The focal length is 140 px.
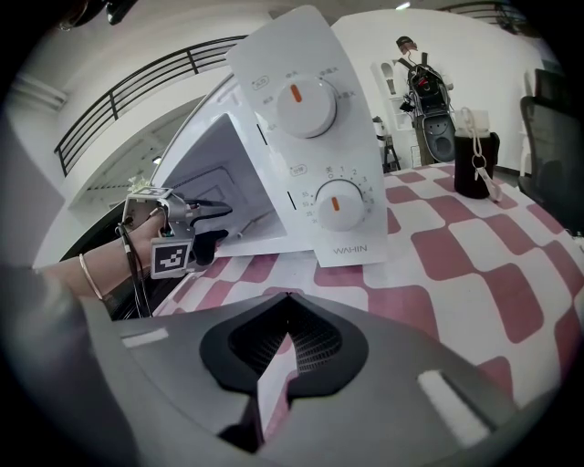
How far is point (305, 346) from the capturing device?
0.270ft

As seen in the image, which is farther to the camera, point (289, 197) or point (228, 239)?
point (228, 239)

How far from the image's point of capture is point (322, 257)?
0.511 feet

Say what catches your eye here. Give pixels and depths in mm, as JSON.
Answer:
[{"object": "control panel", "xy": [319, 156], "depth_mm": 93}]

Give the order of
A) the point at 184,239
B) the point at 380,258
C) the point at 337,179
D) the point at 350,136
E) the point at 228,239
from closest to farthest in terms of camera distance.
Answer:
1. the point at 350,136
2. the point at 337,179
3. the point at 380,258
4. the point at 184,239
5. the point at 228,239

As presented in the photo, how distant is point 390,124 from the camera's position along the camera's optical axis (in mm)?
1649

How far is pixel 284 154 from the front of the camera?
0.099 metres

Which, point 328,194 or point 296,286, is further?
point 296,286

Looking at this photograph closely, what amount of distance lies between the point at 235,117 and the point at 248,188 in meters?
0.370

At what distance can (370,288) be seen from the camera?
0.134 meters

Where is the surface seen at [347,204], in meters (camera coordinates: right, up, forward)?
(0.039, 0.019, 0.092)

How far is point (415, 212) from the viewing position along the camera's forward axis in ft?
0.615

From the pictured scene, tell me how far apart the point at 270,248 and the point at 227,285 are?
114mm

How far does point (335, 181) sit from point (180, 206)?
8.82 inches

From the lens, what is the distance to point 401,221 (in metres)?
0.188

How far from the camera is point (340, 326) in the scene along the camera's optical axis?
63mm

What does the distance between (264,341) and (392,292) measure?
132 millimetres

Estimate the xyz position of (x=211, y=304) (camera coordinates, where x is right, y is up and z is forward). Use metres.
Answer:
(-0.145, -0.131, 0.208)
